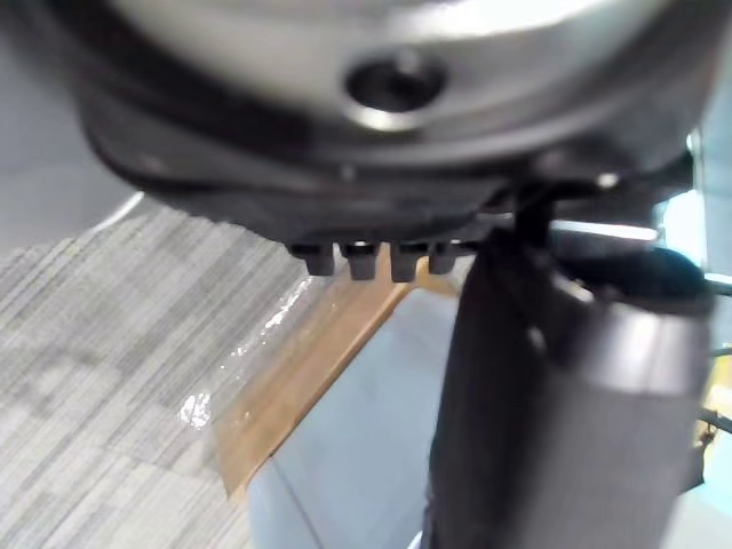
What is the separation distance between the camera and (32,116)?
85 mm

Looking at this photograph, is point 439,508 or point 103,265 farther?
point 103,265

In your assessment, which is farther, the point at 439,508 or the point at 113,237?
the point at 113,237

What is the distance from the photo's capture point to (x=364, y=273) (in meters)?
0.140

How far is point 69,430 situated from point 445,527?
2.697 ft

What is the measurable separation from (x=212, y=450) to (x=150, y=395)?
0.222 metres

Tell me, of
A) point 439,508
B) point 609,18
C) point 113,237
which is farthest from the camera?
point 113,237

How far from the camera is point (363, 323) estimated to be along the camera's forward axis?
2.084 feet

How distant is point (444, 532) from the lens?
0.080 meters

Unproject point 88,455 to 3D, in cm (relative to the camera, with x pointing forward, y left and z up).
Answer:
(65.7, 56.6, -30.9)

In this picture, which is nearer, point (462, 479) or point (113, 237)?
point (462, 479)

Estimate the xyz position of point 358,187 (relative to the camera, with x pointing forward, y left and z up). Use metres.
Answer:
(0.049, 0.003, 0.015)

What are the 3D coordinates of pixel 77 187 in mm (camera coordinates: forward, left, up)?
(136, 122, 44)

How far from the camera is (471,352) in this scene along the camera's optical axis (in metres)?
0.064

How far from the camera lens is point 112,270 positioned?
0.567 m

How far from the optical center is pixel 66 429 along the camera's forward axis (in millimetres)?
618

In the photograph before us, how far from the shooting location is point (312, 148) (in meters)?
0.044

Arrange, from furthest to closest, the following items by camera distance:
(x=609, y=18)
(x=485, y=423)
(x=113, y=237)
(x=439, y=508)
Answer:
(x=113, y=237), (x=439, y=508), (x=485, y=423), (x=609, y=18)

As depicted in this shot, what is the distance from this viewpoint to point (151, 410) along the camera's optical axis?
2.274 ft

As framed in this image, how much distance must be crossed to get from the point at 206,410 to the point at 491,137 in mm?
869

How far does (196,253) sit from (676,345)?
70.3 cm

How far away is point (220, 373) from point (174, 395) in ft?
0.303

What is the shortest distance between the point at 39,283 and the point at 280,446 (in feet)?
1.487
